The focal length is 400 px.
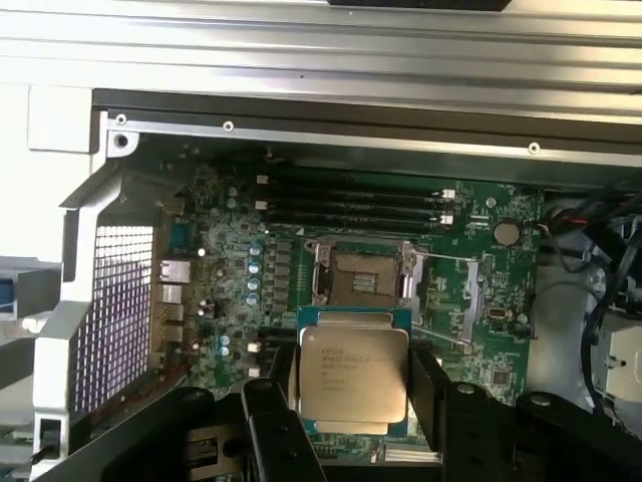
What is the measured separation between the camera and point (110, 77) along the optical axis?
0.353 meters

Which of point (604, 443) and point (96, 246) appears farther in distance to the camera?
point (96, 246)

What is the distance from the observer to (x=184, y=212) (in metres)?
0.337

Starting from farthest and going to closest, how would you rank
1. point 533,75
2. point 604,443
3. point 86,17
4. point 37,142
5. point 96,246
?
point 86,17 → point 533,75 → point 96,246 → point 37,142 → point 604,443

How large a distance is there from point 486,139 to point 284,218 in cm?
18.8

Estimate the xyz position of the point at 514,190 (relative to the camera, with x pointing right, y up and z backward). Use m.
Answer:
(0.162, 0.046, -0.328)

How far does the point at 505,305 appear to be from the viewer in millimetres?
332

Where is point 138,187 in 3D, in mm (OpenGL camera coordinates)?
(-105, 34, -227)

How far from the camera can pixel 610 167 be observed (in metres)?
0.188

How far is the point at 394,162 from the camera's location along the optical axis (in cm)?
27.2

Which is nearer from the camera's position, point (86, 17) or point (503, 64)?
point (503, 64)

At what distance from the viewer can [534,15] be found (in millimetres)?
330

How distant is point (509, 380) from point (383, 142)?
26.1 cm

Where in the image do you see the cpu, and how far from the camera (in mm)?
(352, 374), 142 mm

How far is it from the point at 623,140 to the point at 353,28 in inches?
9.47

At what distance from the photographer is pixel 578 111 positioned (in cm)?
33.3

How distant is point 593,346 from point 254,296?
0.269 m

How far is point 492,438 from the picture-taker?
0.267 ft
